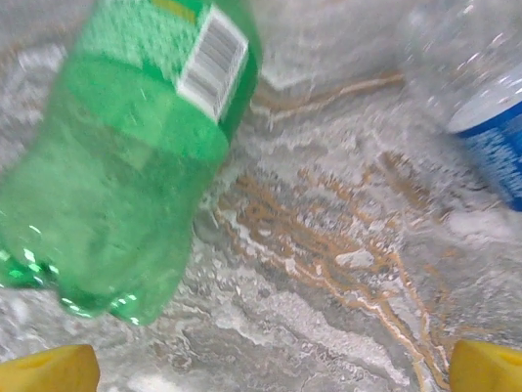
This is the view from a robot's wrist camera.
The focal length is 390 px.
Suppose the green bottle at (126, 160) is dragged straight away from the blue label at (516, 111). Which way does it move in the camera's view, right or left? Answer: left
From the camera's view, is it false that the blue label at (516, 111) is to the right of the gripper? Answer: no
